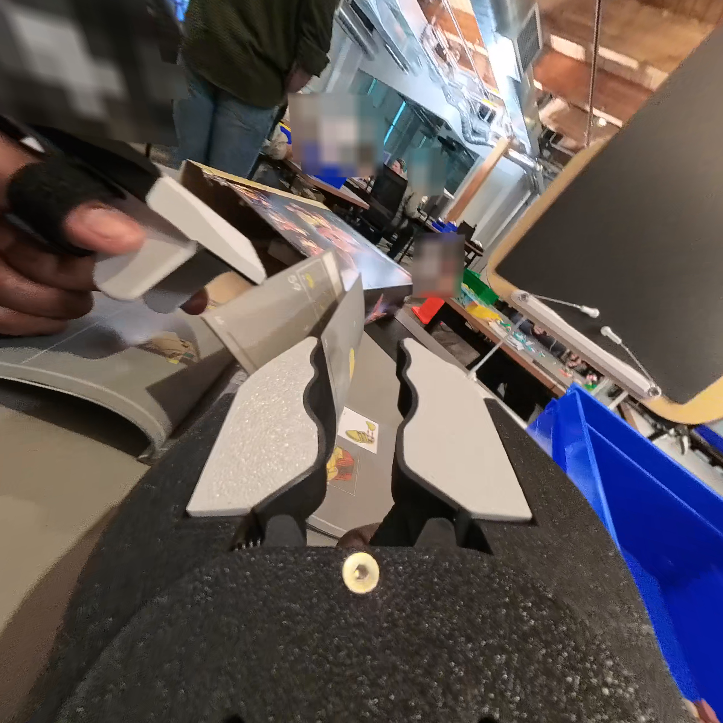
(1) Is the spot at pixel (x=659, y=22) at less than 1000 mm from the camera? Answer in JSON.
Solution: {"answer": false}
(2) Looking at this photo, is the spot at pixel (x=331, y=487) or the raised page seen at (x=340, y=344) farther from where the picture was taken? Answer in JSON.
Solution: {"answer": "spot at pixel (x=331, y=487)"}
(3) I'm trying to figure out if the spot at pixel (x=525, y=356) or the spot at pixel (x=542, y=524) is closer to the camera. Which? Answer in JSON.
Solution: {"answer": "spot at pixel (x=542, y=524)"}
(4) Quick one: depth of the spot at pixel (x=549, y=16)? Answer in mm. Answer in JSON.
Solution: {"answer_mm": 3352}
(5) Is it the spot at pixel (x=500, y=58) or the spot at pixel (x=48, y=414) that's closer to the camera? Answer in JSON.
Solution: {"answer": "spot at pixel (x=48, y=414)"}
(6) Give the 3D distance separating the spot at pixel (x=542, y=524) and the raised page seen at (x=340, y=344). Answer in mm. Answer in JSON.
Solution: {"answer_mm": 112}
